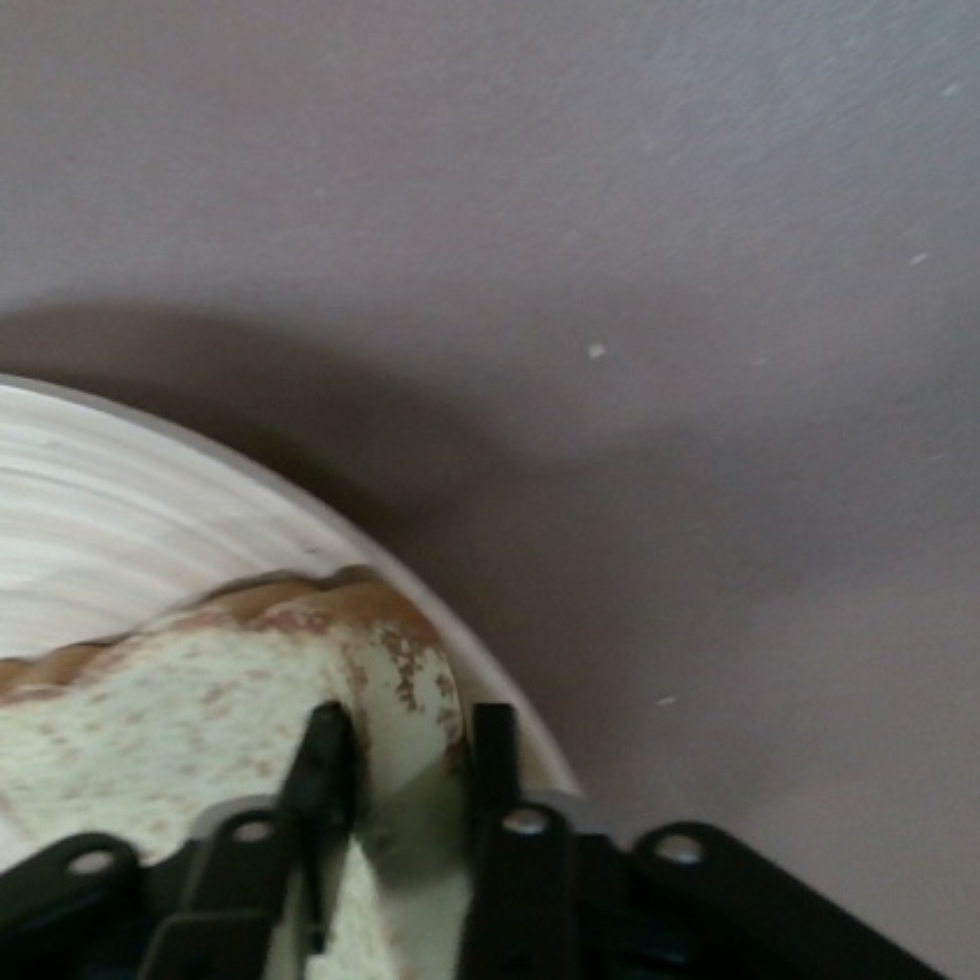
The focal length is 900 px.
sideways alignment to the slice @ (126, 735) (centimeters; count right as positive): -5.9
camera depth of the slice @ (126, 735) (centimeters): 18.3
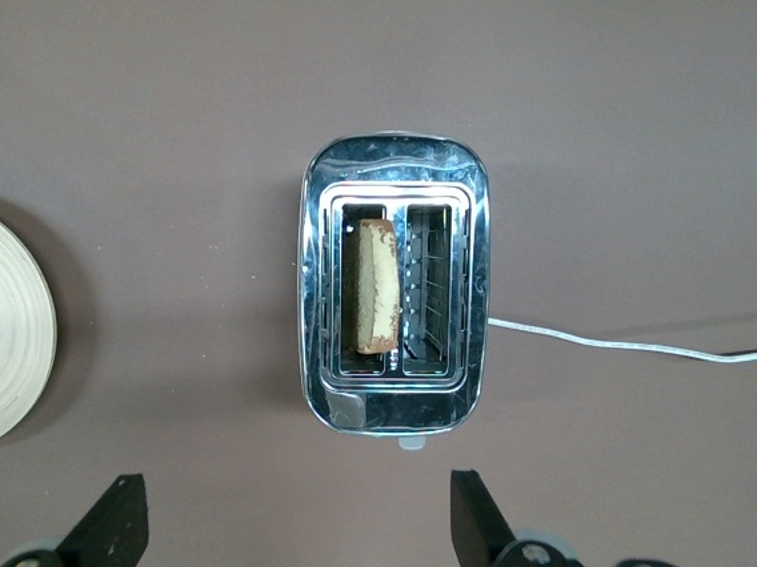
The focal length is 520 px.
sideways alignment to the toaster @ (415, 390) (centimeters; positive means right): 8.0
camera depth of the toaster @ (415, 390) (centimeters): 42.2
